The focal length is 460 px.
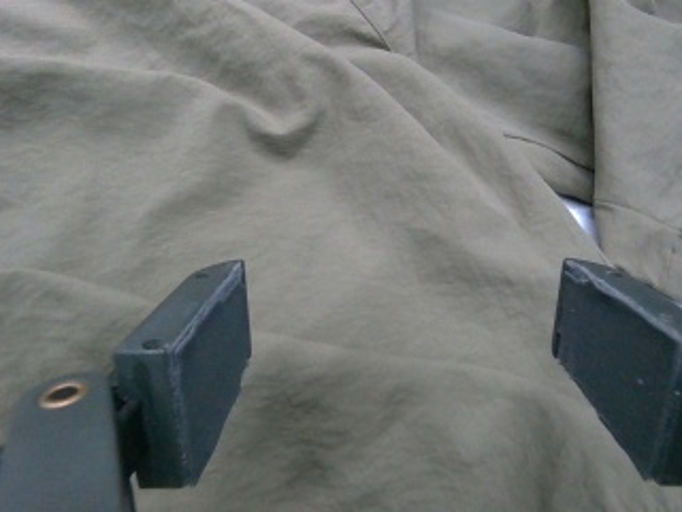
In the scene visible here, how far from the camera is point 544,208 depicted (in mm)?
207

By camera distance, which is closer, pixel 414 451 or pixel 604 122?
pixel 414 451

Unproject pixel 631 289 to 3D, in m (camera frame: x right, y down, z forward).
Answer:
(0.053, 0.006, 0.080)

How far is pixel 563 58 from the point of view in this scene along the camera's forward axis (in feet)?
0.840

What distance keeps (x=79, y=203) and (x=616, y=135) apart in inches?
9.22

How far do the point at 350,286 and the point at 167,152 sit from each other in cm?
9.5

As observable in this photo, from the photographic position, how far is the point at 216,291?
85mm

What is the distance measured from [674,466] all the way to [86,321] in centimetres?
16.1

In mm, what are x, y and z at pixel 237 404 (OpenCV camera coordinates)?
(-33, 47, 149)

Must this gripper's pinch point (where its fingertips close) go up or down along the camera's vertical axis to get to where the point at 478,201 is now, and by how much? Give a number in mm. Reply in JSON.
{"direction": "up", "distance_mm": 32}

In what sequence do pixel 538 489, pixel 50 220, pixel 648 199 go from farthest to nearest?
pixel 648 199
pixel 50 220
pixel 538 489

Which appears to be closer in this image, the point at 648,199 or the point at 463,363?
the point at 463,363

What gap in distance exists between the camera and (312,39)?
248 mm

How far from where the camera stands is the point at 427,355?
0.167 metres

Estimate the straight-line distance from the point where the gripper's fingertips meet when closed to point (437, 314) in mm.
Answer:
68

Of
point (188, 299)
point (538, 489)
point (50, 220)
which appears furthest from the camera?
point (50, 220)

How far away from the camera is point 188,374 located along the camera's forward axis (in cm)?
7.1

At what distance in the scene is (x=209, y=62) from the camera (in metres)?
0.227

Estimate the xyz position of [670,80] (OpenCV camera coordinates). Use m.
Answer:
(0.167, -0.089, 0.224)

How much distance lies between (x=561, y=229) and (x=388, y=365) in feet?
0.339

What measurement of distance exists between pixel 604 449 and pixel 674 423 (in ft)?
0.319

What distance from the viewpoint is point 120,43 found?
0.224m

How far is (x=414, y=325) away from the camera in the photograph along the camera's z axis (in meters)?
0.172

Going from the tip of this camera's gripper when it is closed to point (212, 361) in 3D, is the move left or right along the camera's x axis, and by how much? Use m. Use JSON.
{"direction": "left", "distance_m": 0.038}

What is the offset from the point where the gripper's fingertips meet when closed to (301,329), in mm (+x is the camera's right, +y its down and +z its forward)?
(-30, 18, 52)

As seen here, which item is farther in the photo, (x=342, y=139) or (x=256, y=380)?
(x=342, y=139)

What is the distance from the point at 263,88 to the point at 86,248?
109mm
